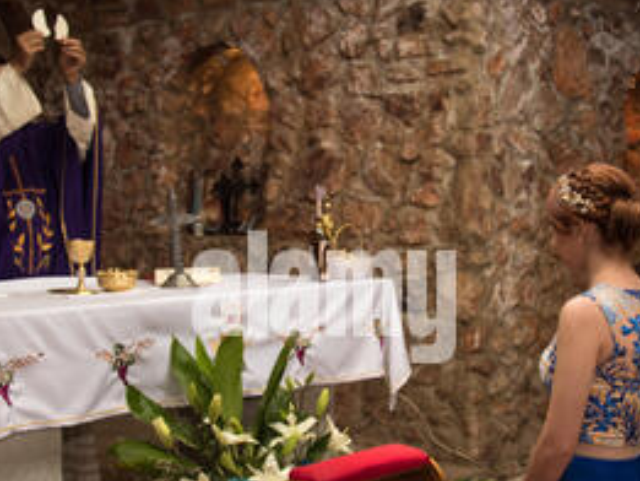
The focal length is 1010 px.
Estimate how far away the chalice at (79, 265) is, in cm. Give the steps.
Edge pixels: (80, 238), (80, 294)
True span ~ 22.3 cm
Apparent span = 294 - 238 = 56 px
Depth = focal length * true span / apparent span = 1010 * 22.3 / 56 = 402.2 cm
